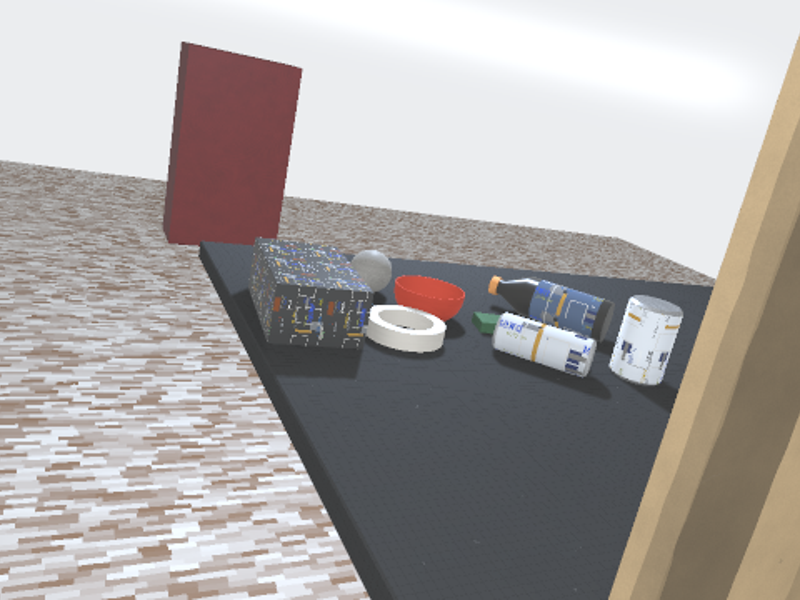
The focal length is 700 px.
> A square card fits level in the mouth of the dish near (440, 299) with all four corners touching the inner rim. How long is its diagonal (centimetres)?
10.3 cm
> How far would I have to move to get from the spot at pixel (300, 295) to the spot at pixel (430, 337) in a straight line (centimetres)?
18.2 cm
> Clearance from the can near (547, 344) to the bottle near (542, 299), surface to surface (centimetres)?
12.5 cm
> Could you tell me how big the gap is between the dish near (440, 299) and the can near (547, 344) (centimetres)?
7.1 cm
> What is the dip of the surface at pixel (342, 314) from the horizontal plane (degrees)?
90 degrees
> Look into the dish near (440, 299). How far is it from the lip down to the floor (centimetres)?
3.8 cm
